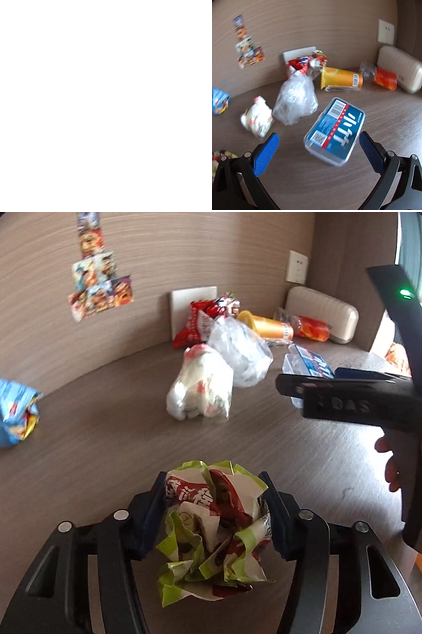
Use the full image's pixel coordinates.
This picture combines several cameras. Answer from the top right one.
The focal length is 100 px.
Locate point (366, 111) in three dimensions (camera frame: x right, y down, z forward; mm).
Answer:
(94, 13, 170)

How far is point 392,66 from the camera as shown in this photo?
0.21 metres

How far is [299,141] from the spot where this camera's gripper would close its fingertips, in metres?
0.04

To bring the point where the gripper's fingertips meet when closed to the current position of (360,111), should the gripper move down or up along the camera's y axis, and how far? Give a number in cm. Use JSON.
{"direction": "up", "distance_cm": 2.8}

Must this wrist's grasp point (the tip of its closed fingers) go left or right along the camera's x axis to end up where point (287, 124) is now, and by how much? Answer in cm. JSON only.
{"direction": "left", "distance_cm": 5.6}

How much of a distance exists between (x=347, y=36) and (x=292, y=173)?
1.076 ft

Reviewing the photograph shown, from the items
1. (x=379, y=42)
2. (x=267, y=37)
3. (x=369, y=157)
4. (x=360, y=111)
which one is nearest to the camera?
(x=369, y=157)

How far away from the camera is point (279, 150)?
0.441 ft

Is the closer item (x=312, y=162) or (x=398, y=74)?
(x=312, y=162)

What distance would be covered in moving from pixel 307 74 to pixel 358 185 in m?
0.22

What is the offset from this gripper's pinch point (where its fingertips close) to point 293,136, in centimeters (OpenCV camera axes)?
(-4.2, 1.3, 2.2)

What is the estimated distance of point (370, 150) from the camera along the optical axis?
0.08m

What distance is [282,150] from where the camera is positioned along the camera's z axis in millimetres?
134

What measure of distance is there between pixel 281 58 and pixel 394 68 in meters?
0.33

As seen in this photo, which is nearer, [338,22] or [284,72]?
[338,22]

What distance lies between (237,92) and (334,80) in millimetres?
321

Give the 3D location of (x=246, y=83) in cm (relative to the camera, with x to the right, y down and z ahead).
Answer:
(-22.4, -7.0, 25.2)

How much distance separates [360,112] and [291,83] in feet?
0.41

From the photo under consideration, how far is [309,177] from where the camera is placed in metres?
0.10

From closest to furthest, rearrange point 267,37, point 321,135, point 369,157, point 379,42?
point 369,157, point 321,135, point 267,37, point 379,42

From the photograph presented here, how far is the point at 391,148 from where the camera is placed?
11.2 centimetres

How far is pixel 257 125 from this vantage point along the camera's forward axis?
0.456ft

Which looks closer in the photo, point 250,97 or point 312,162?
point 312,162

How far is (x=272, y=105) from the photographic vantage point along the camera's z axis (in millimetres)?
209

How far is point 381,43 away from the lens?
237 millimetres

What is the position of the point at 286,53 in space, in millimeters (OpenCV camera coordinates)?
(-78, -132, 222)

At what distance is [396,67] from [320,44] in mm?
228
